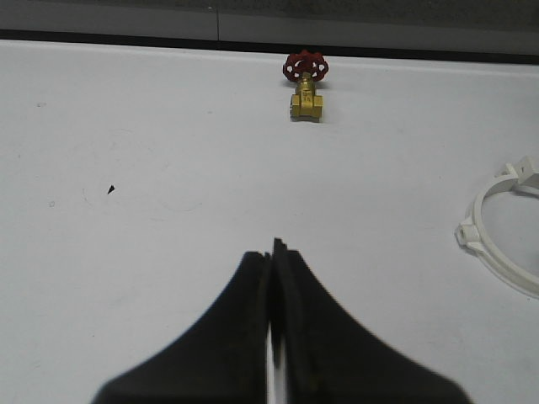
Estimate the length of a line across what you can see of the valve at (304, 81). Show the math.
True size ~ 7.3 cm
Edge pixels: (303, 116), (306, 51)
Apparent size = sqrt((306 - 303)**2 + (116 - 51)**2) = 65 px
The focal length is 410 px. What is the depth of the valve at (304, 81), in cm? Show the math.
Distance = focal length * true size / apparent size = 410 * 7.3 / 65 = 46.0 cm
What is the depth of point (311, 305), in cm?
8.7
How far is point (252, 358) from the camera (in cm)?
6.7
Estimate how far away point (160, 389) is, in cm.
5.7
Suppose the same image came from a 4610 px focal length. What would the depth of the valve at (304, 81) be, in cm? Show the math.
Distance = focal length * true size / apparent size = 4610 * 7.3 / 65 = 517.7 cm
